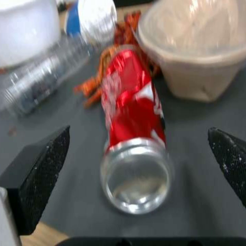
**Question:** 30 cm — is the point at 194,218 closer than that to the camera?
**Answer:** yes

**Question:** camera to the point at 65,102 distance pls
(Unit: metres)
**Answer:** 0.275 m from the camera.

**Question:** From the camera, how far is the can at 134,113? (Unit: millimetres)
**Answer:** I'd estimate 148 mm.

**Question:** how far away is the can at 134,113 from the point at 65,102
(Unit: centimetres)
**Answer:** Roughly 16.5 cm.

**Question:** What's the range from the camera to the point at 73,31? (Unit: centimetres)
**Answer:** 39.9 cm from the camera.

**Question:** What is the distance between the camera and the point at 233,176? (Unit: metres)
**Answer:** That's 0.094 m.

